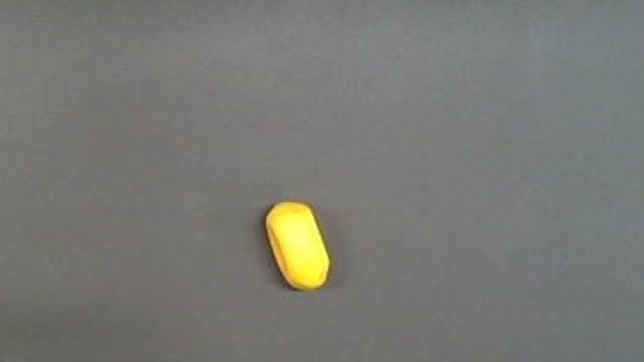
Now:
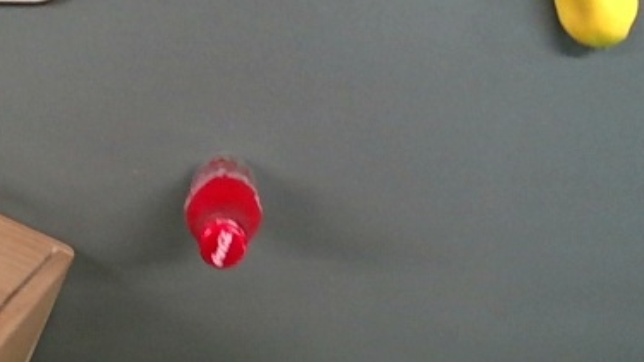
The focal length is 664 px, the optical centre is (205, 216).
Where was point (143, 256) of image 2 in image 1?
out of view
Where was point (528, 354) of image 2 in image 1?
out of view
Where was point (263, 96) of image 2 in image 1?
[34, 319]
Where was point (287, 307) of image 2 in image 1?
out of view
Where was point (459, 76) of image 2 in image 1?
[199, 305]
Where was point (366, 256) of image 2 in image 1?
out of view
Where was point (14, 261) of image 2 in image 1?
out of view
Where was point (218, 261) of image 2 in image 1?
out of view
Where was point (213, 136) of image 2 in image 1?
out of view
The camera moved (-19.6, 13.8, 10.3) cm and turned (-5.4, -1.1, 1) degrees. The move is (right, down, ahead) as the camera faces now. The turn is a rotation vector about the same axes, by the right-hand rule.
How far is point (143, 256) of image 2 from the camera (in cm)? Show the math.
In image 1: out of view, so can't triangulate
Depth ≈ 56.8 cm
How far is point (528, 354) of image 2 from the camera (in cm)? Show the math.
In image 1: out of view, so can't triangulate
Depth ≈ 58.8 cm
